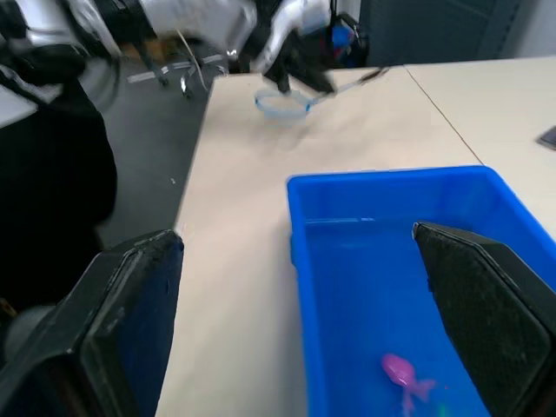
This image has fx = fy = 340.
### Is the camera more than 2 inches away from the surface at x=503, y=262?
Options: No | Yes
Yes

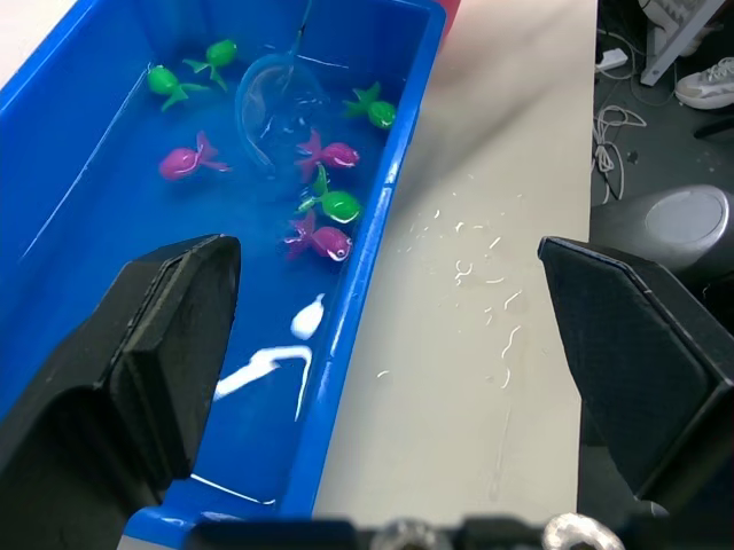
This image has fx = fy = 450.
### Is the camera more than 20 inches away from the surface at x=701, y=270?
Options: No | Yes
No

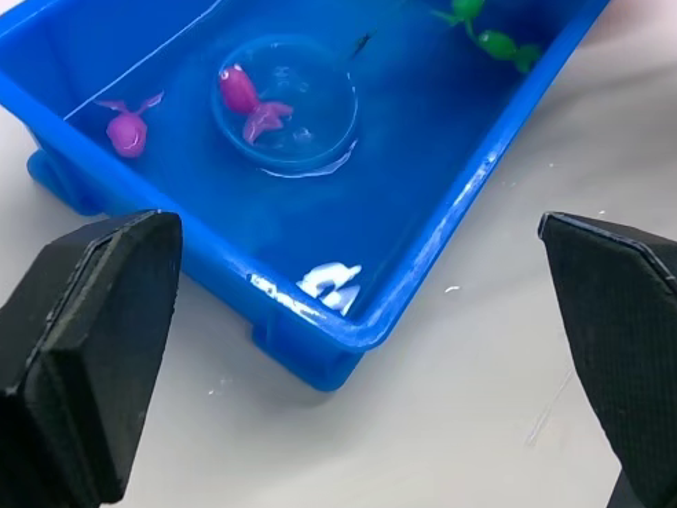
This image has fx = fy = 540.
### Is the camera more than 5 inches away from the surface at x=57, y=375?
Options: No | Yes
No

